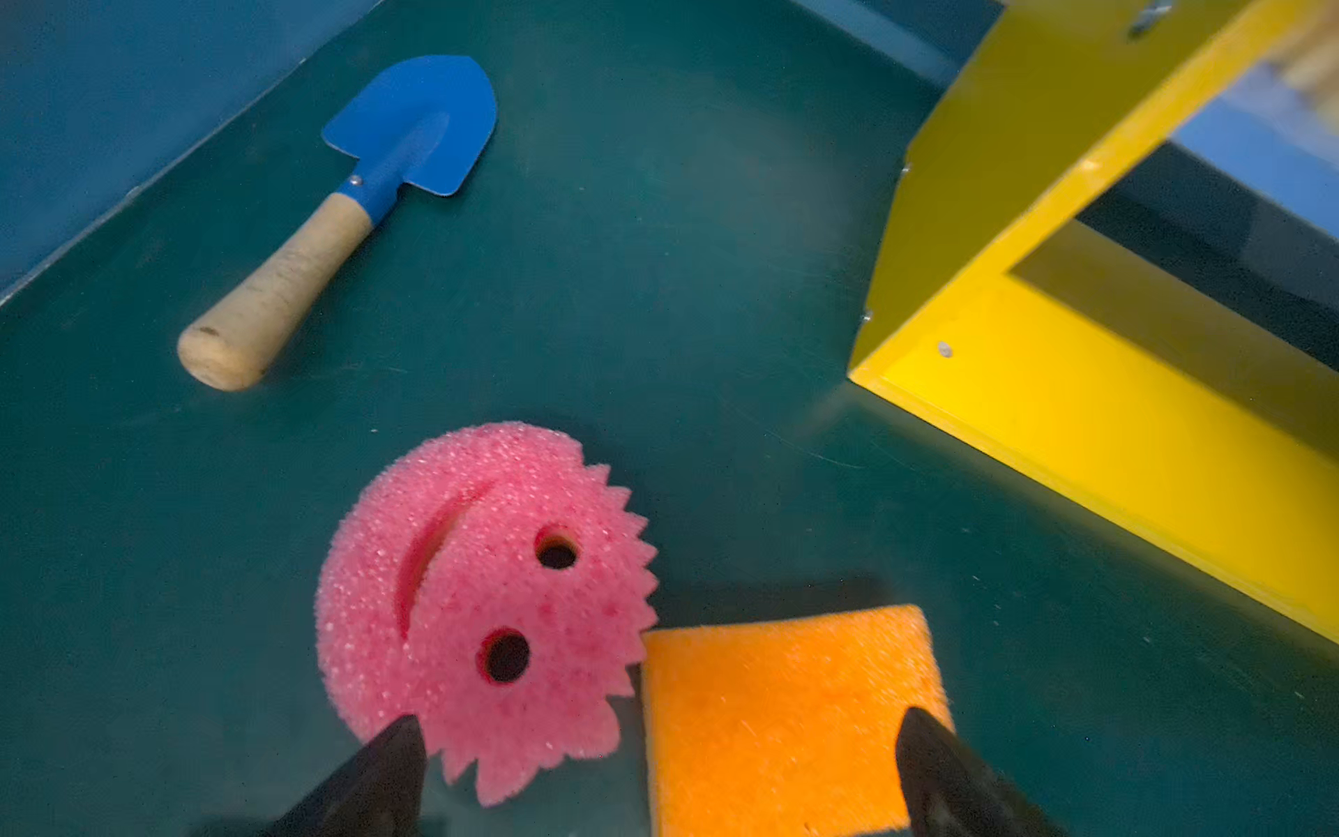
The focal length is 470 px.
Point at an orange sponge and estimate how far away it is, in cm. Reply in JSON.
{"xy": [778, 704], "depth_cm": 16.3}
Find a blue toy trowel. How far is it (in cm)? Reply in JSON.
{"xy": [415, 126], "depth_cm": 23.2}
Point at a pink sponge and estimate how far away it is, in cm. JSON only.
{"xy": [485, 614], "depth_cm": 13.8}
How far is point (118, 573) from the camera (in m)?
0.15
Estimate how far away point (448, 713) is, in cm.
12.8
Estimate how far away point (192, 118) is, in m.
0.21
